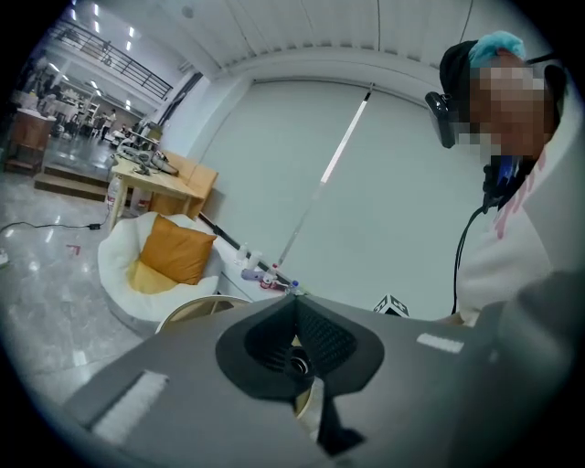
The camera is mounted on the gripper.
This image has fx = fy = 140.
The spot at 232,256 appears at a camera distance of 1.170 meters.
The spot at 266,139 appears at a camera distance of 1.275 meters.
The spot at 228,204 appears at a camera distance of 1.353 meters.
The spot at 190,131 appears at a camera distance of 1.509 meters.
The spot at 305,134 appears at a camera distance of 1.138 meters.
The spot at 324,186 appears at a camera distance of 1.043 meters.
